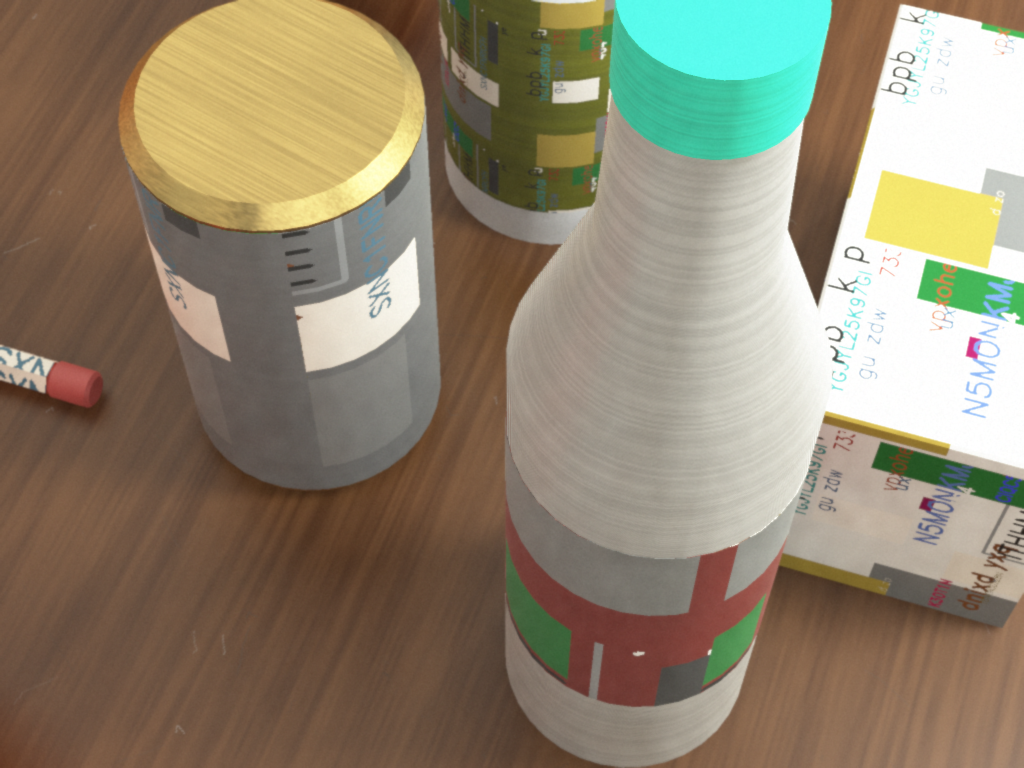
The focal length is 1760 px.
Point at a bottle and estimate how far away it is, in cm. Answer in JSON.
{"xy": [666, 388], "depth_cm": 29.3}
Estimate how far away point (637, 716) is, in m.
0.40
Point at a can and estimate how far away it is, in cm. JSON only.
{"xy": [291, 234], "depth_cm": 36.6}
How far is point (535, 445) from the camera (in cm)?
31.8
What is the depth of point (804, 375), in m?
0.31
